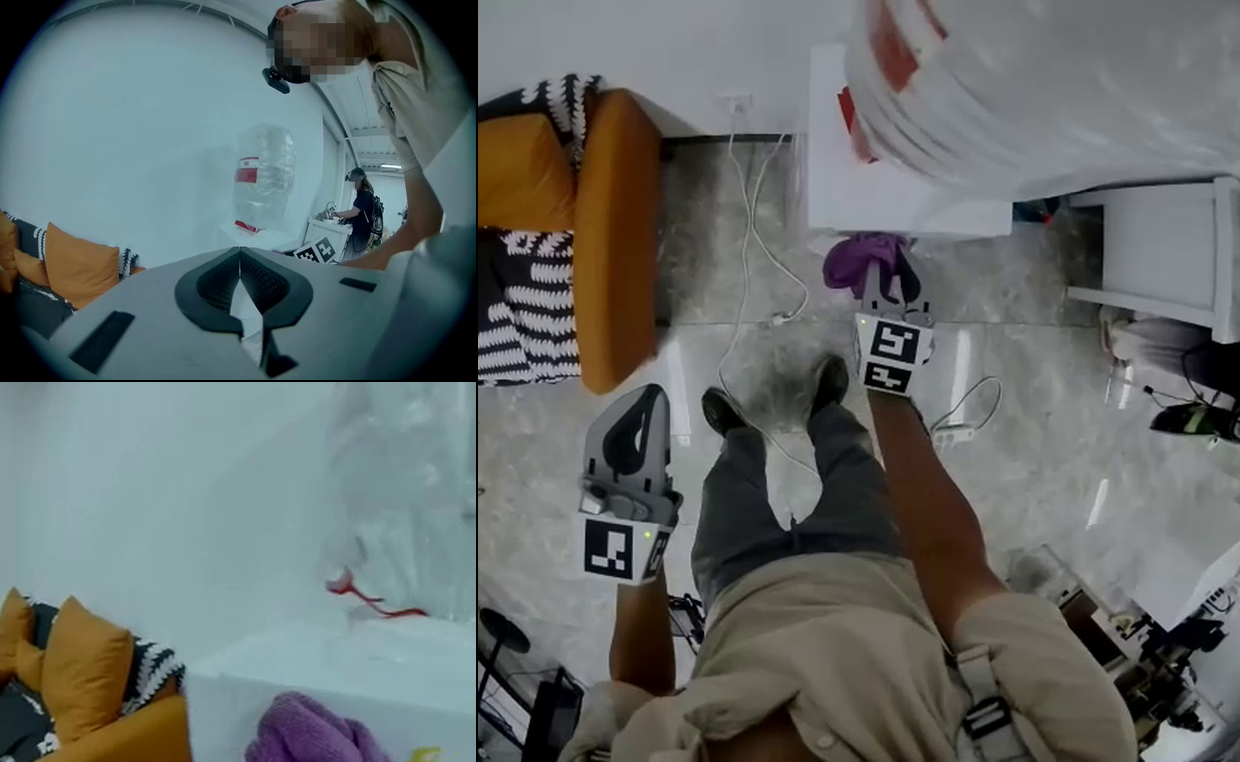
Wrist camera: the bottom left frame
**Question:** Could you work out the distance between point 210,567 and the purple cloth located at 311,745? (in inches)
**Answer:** As the crow flies, point 210,567 to the purple cloth located at 311,745 is 22.6 inches.

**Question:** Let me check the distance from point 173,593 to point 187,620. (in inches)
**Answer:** Going straight from point 173,593 to point 187,620 covers 3.1 inches.

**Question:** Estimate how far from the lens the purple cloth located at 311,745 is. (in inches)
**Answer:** The photo places the purple cloth located at 311,745 at a depth of 3.4 inches.

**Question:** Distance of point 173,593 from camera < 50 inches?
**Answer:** Yes

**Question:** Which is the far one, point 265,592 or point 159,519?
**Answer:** Of the pair point 265,592 and point 159,519, the one farther out is point 159,519.

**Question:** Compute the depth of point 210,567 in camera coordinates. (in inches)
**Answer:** Point 210,567 appears at a camera distance of 25.6 inches.

